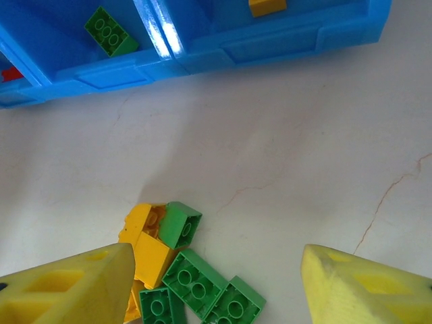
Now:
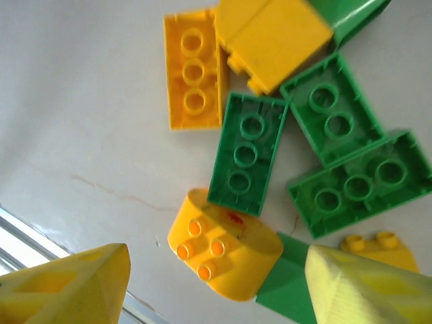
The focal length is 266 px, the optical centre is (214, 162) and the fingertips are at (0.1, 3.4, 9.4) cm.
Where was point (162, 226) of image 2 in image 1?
out of view
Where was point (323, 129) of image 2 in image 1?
[192, 295]
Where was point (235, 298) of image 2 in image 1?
out of view
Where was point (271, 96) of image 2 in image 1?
[159, 286]
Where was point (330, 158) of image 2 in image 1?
[202, 312]
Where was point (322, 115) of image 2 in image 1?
[188, 288]
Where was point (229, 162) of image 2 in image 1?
out of view
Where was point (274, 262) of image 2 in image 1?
out of view
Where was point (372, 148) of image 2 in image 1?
[218, 298]
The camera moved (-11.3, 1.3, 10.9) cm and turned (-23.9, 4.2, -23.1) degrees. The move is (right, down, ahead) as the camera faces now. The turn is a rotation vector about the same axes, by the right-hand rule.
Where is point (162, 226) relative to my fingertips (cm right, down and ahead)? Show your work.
In image 1: out of view, so can't triangulate
Depth by eye ≈ 19.2 cm
Right of the camera = (x − centre x) × depth ÷ focal length = (162 − 214) × 19.2 ÷ 266 = -3.8 cm
Down from the camera = (y − centre y) × depth ÷ focal length = (226 − 162) × 19.2 ÷ 266 = 4.6 cm
From the fingertips = (right, down, depth) − fingertips = (-3.8, 4.6, 19.2) − (0.1, 3.4, 9.4) = (-3.9, 1.2, 9.8) cm
Would the fingertips close on that exact spot? no
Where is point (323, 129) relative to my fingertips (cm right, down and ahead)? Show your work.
In image 1: (192, 295)
Lens distortion: small
Without the rotation = (192, 295) rotated by (23.9, -4.2, 23.1) degrees = (150, 157)
Parallax in x = 150 − 323 = -173 px
Pixels from centre = 150 − 214 = -64 px
Depth = (focal length × move right − pixels from centre × move ahead) ÷ parallax = (266 × (-11.3) − (-64) × 10.9) ÷ (-173) = (-3005.8 − (-697.6)) ÷ (-173) = -2308.2 ÷ (-173) = 13.3 cm
Right of the camera = (x − centre x) × depth ÷ focal length = (323 − 214) × 13.3 ÷ 266 = 5.5 cm
Down from the camera = (y − centre y) × depth ÷ focal length = (129 − 162) × 13.3 ÷ 266 = -1.7 cm
From the fingertips = (right, down, depth) − fingertips = (5.5, -1.7, 13.3) − (0.1, 3.4, 9.4) = (5.4, -5.1, 3.9) cm
Would the fingertips close on that exact spot? no
